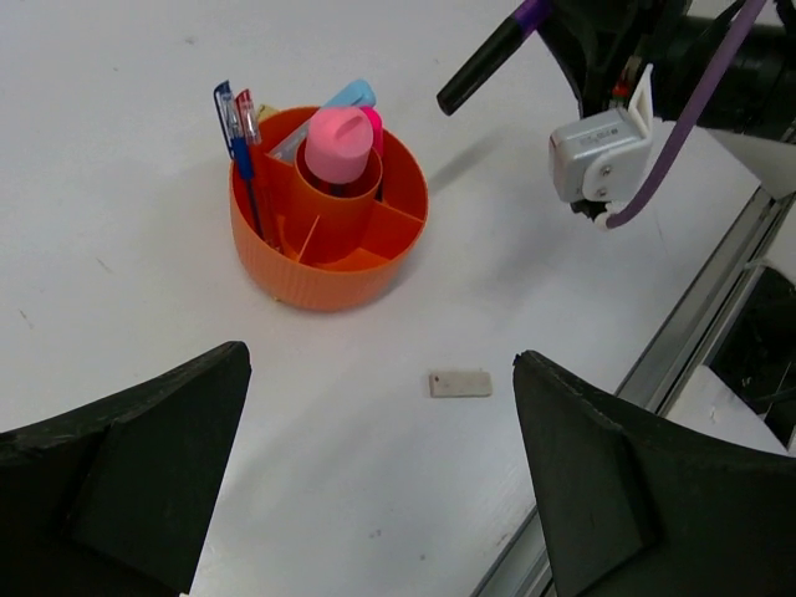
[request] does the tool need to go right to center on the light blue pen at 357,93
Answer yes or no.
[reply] No.
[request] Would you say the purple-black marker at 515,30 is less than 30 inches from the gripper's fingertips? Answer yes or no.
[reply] Yes.
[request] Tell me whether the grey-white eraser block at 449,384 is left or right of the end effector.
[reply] right
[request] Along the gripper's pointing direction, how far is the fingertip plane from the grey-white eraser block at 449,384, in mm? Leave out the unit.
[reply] 129
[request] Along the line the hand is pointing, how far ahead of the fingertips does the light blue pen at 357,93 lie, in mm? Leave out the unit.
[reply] 256
